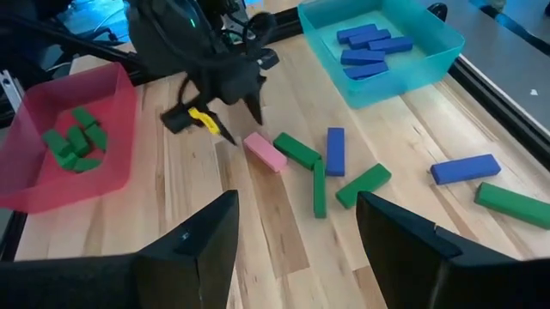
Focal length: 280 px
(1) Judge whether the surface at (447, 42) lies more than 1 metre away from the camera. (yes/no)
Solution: No.
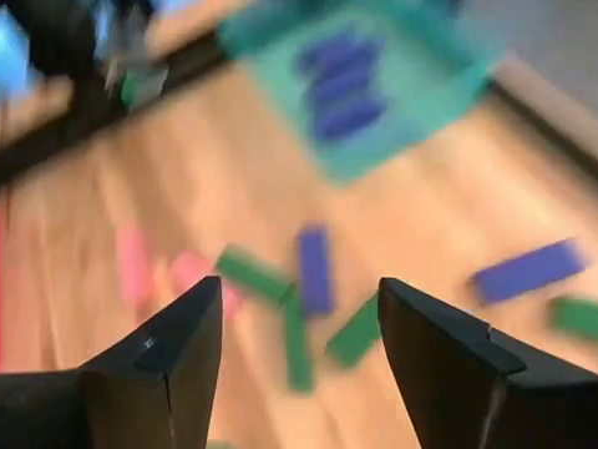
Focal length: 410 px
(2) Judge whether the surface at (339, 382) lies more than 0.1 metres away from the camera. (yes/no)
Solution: Yes.
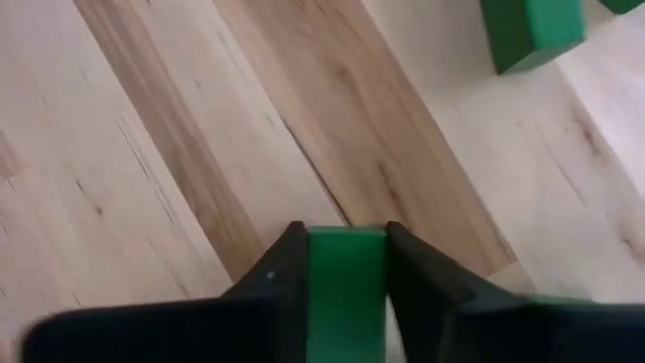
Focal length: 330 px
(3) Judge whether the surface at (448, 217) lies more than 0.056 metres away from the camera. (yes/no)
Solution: Yes.
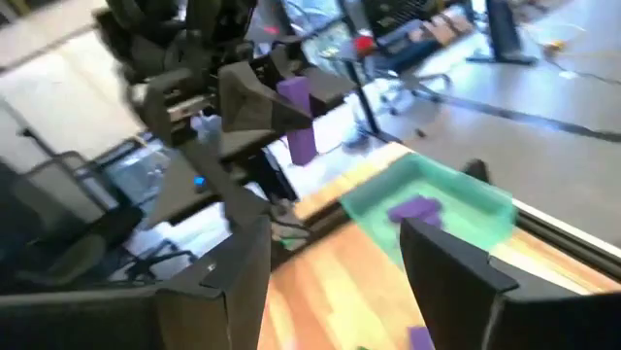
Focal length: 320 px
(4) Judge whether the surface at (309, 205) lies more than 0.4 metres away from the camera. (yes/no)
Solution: Yes.
